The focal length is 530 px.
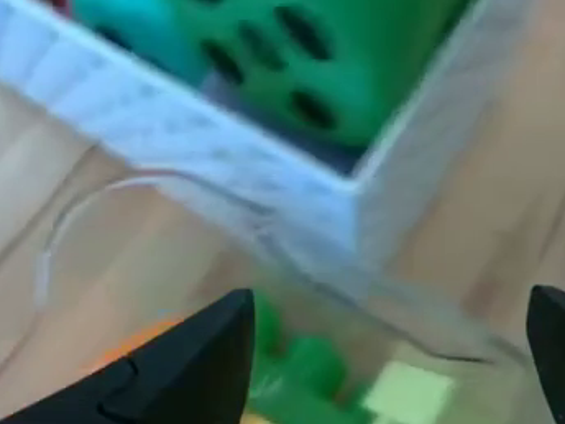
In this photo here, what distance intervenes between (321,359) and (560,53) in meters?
0.212

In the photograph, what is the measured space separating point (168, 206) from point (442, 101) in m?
0.158

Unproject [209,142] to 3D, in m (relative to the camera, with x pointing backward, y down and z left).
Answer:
(-0.162, -0.021, 0.021)

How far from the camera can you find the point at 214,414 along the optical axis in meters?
0.084

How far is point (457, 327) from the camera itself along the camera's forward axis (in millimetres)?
229

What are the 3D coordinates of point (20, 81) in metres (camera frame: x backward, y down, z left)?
(-0.270, -0.062, 0.124)

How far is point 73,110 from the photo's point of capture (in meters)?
0.250

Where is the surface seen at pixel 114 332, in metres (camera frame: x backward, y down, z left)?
(-0.252, 0.055, 0.076)

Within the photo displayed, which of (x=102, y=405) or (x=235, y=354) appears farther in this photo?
(x=235, y=354)

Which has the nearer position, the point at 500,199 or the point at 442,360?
the point at 442,360

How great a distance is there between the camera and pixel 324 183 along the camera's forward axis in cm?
13.1

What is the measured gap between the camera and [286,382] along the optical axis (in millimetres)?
198

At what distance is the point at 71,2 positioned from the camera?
0.238m

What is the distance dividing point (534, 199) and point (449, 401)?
129 mm

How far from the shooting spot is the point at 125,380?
7.0cm

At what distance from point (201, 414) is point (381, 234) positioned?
0.393ft

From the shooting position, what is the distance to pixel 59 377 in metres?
0.248

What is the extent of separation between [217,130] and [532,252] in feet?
0.544

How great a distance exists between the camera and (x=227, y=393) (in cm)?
9.0

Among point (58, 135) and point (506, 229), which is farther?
point (58, 135)

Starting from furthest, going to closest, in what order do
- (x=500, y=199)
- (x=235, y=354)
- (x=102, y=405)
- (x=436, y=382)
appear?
1. (x=500, y=199)
2. (x=436, y=382)
3. (x=235, y=354)
4. (x=102, y=405)

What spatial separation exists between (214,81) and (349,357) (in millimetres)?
128

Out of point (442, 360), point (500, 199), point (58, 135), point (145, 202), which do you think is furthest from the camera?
point (58, 135)
